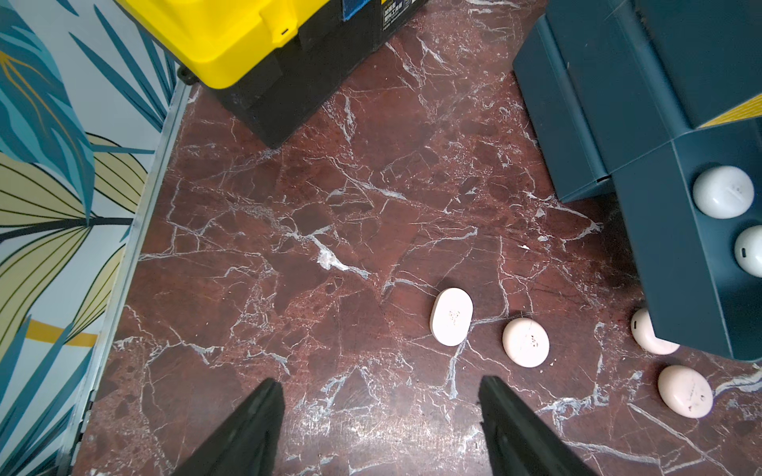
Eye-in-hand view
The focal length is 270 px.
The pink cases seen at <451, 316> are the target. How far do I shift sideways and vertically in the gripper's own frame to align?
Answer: 0.078 metres right, 0.117 metres down.
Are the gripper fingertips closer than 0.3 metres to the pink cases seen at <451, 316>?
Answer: Yes.
